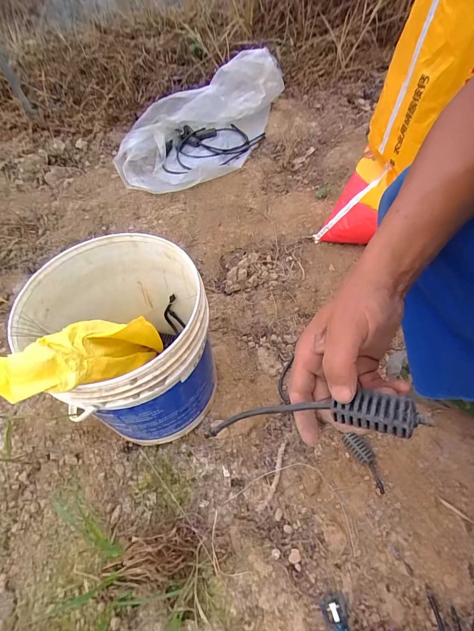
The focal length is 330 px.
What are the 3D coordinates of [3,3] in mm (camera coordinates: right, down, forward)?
(-1018, -1360, 1448)

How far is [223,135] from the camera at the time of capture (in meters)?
1.179

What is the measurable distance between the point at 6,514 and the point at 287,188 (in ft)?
3.331

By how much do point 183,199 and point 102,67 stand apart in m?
0.824

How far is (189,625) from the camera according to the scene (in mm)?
462

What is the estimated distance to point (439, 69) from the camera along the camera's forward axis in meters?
0.508

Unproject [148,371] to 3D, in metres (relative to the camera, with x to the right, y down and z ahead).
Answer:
(-0.100, 0.063, 0.376)

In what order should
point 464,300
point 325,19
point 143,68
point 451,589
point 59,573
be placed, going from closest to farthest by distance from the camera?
point 464,300
point 451,589
point 59,573
point 143,68
point 325,19

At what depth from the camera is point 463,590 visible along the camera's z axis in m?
0.454

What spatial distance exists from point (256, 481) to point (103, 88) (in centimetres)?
149.3

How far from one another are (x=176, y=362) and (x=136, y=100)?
128.9cm

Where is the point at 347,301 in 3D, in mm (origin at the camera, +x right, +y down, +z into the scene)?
(87, -11, 262)

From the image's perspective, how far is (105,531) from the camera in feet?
1.727

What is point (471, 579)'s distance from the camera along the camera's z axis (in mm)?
460

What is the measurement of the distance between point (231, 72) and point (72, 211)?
762mm

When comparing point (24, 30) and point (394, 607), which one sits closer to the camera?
point (394, 607)

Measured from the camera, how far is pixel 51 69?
1241mm

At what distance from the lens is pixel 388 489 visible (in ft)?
1.756

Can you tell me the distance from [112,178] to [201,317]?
0.866 meters

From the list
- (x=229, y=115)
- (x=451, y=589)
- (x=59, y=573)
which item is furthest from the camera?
(x=229, y=115)

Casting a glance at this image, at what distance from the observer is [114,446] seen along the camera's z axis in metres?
0.598

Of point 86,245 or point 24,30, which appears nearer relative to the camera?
point 86,245

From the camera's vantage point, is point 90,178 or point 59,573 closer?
point 59,573
